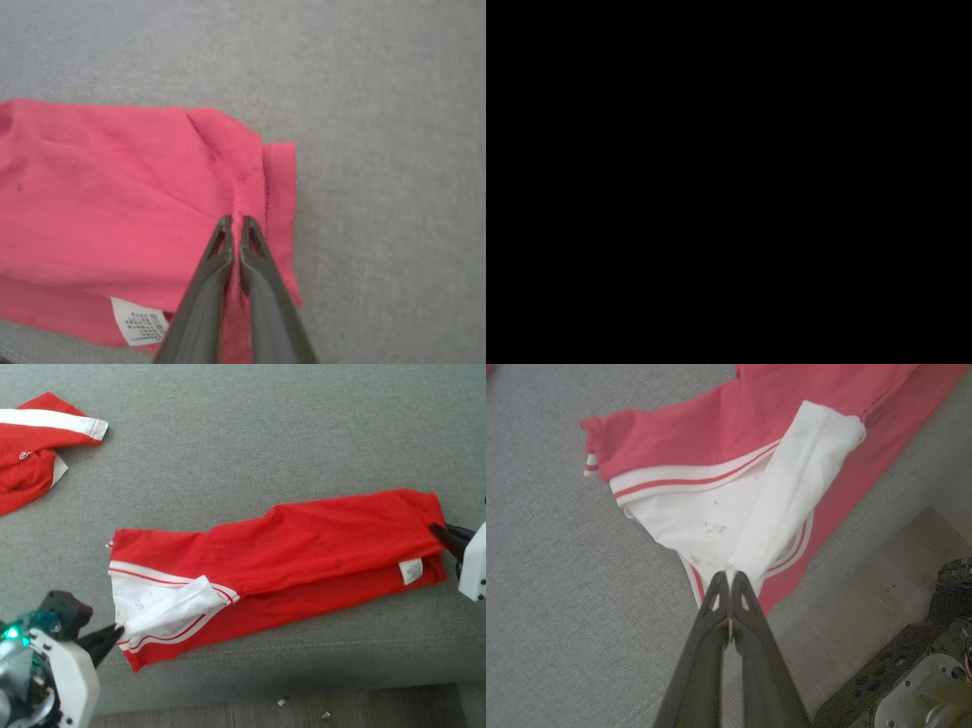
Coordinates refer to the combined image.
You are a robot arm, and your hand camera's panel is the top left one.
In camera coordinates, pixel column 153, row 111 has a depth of 16.7 cm.
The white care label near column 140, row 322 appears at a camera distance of 13.8 cm.
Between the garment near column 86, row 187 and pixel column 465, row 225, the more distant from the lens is the garment near column 86, row 187.
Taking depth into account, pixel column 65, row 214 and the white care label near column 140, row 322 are 8.7 cm apart.
